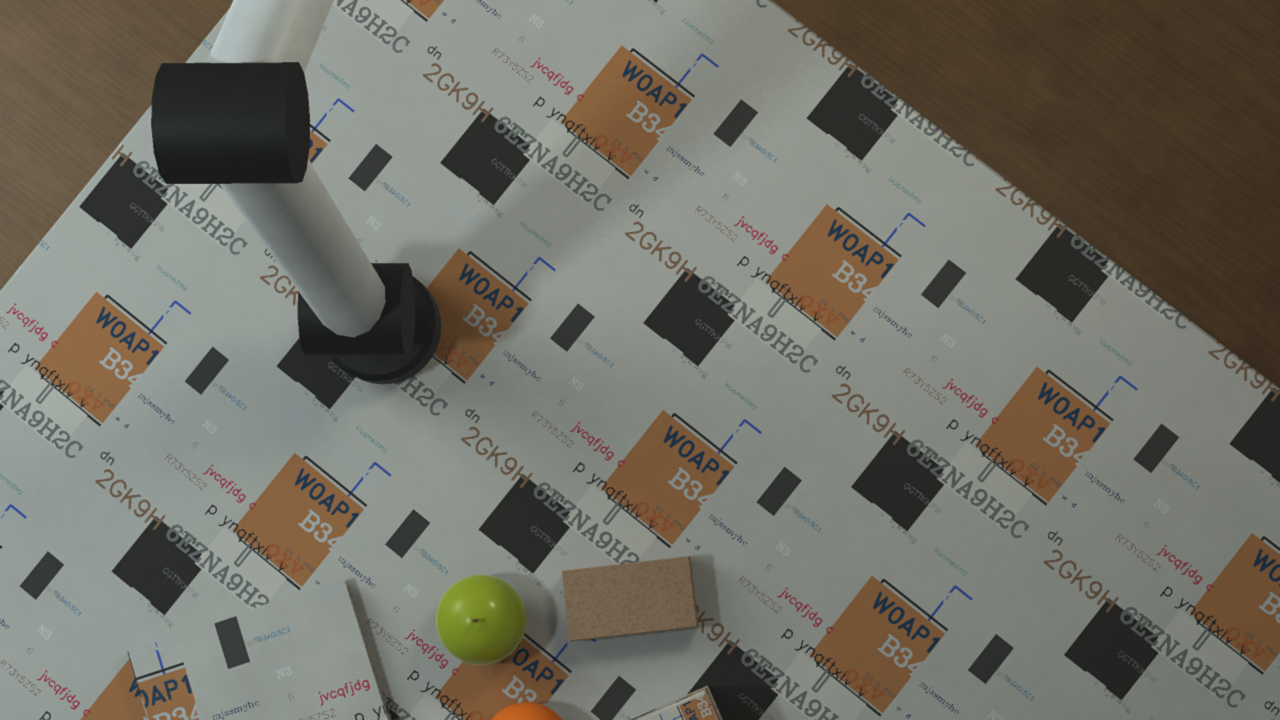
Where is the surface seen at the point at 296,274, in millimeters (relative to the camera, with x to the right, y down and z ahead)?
(-198, -49, 1331)

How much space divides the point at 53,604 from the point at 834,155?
623 mm

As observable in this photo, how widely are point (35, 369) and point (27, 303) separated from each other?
0.154 feet

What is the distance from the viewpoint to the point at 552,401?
1585mm

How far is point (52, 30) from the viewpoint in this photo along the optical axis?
2.29 meters

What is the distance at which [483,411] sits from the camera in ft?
5.21

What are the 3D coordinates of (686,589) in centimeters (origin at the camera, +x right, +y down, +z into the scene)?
(3.1, 15.4, 154.3)

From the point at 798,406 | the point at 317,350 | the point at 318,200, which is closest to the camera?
the point at 318,200

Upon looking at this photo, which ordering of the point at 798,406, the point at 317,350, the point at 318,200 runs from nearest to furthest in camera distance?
1. the point at 318,200
2. the point at 317,350
3. the point at 798,406

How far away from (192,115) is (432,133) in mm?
497

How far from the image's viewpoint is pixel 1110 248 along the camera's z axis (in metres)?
2.20

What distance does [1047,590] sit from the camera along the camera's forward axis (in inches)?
61.18

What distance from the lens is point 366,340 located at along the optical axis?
146.8 cm

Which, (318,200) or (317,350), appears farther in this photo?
(317,350)

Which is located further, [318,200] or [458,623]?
[458,623]

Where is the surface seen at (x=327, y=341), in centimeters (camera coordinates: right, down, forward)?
(-20.0, -1.2, 147.0)

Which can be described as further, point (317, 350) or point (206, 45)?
point (206, 45)

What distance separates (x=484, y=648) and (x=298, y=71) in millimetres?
507

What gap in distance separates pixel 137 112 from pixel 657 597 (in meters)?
0.97

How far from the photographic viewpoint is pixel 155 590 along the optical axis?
158.9 cm

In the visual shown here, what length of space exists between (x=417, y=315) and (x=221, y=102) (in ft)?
1.50

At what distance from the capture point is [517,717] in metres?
1.52

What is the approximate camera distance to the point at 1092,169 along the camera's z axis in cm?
221.2
